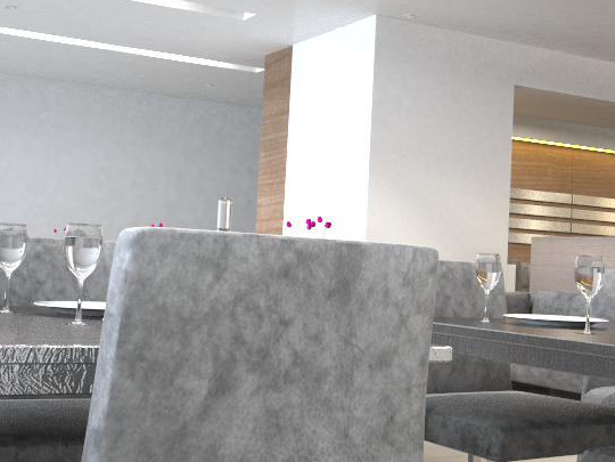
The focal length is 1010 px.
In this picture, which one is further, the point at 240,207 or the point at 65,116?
the point at 240,207

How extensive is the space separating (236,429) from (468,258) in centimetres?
645

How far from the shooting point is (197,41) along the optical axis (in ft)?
27.0

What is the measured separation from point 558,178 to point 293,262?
28.7ft

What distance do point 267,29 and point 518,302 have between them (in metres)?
2.84

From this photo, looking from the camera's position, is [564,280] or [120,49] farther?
[120,49]

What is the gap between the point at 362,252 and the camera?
107 centimetres

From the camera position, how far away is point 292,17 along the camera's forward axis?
23.7ft

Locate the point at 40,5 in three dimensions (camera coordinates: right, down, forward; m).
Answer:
(-1.91, -1.62, 7.32)

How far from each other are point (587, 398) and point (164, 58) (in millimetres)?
6979

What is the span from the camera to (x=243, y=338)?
1005 mm

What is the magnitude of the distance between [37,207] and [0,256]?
9123mm

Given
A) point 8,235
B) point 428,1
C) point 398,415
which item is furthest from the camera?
point 428,1

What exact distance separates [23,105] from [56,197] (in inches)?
38.9

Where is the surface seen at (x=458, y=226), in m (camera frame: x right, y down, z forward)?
(1.10, -0.03, 7.30)

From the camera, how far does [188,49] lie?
28.0ft

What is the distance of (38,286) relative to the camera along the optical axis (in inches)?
78.0

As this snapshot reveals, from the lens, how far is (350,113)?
7225mm

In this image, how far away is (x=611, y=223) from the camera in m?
9.73

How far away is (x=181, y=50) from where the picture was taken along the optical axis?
8.61 m

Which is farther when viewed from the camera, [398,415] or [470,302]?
[470,302]

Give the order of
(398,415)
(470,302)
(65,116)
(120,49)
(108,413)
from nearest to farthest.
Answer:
(108,413) < (398,415) < (470,302) < (120,49) < (65,116)

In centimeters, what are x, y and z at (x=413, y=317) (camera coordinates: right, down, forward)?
(12, 10, 112)
